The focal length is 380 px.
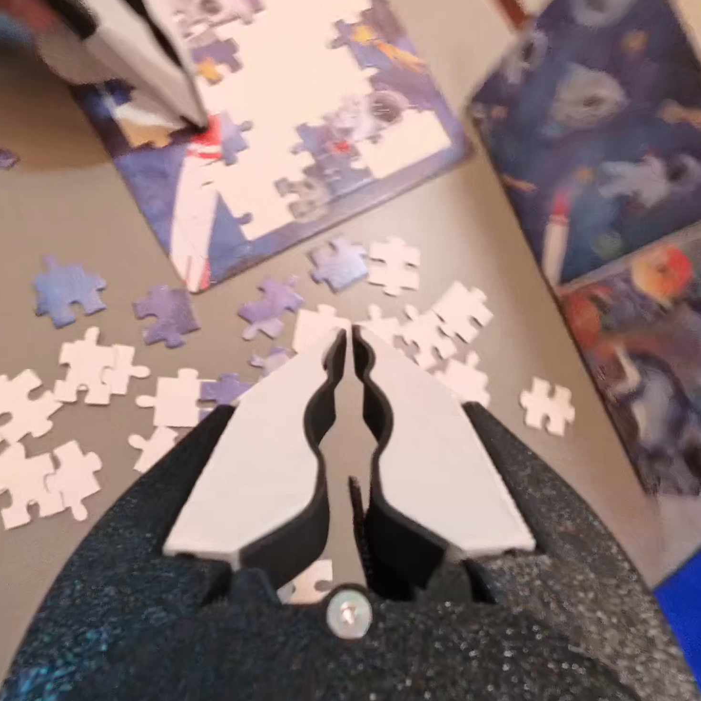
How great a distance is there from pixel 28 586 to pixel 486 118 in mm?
383

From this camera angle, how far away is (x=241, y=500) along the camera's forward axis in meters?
0.07

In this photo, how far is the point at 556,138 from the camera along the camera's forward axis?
23.1 centimetres

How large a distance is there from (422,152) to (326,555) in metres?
0.27

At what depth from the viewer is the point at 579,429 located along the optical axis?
252mm

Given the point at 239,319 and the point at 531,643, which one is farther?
the point at 239,319

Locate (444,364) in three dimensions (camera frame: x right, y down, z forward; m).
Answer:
(0.060, 0.010, 0.246)

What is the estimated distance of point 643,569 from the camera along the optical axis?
0.24 metres

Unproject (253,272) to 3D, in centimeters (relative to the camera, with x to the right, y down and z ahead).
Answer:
(-5.9, -4.7, 23.8)

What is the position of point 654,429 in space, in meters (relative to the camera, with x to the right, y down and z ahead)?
(0.188, 0.049, 0.233)

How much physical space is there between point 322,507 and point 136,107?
275 mm

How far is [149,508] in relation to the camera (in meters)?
0.07

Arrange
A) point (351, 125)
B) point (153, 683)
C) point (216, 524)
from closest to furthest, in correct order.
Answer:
point (153, 683) < point (216, 524) < point (351, 125)

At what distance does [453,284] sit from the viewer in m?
0.26

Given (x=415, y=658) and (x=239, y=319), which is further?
(x=239, y=319)

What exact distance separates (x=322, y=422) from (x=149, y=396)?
15.4 centimetres

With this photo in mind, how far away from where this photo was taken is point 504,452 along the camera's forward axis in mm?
80

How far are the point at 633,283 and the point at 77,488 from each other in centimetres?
32.6

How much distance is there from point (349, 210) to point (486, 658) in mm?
244

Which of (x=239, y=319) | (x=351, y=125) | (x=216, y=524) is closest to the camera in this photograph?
(x=216, y=524)

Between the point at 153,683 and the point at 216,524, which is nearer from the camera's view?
the point at 153,683

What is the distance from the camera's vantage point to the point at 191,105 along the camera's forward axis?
22.6 cm

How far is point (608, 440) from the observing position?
0.832 feet
